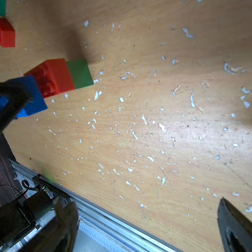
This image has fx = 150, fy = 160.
What move in the plane at right angles to the fingers makes the tool tip face the small red brick at <2, 31> head-on? Use inches. Digits only. Use signs: + is right and down. (-9.4, -3.9)
Could you estimate how far the small red brick at <2, 31> is from the camera? Use inches. Digits only. 10.0
